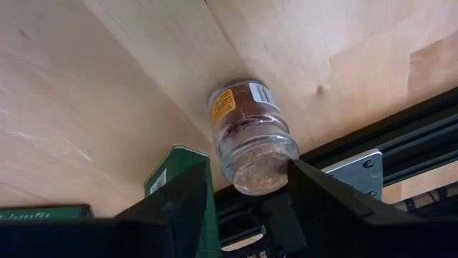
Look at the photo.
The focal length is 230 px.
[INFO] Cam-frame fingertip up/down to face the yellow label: Up
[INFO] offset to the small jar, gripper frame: 0.1 in to the right, then 0.5 in up, then 0.1 in back
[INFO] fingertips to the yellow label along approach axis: 1.0 in
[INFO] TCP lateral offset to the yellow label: 0.5 in to the left
